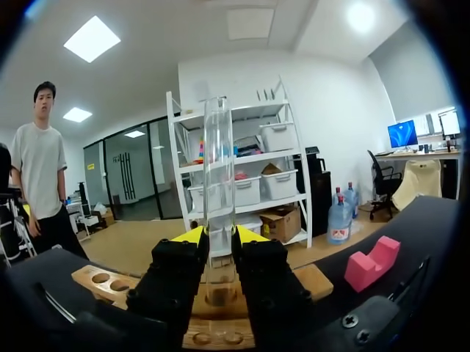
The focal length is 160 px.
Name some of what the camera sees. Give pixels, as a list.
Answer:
- tube [218,184]

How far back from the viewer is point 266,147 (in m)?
1.384

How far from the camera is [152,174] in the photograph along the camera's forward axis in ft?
10.602

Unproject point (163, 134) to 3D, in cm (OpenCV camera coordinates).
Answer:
(-135.7, -80.2, 318.0)

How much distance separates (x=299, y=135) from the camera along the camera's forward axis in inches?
48.98

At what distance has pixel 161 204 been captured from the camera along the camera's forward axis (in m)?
3.252

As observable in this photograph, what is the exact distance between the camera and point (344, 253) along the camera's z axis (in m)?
0.175

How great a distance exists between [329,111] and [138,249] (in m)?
3.280

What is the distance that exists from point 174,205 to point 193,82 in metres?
2.483

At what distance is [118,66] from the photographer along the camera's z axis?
4.963 ft

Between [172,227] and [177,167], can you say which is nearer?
[177,167]

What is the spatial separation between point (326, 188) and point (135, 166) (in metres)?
3.761

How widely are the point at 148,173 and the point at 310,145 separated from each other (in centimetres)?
325.1

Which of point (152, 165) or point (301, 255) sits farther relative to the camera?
point (152, 165)

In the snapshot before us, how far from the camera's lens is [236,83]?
1739 millimetres

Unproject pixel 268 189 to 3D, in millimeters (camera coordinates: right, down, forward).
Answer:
(384, 166, 1332)

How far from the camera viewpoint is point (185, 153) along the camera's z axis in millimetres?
1699

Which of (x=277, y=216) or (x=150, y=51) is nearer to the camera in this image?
(x=277, y=216)
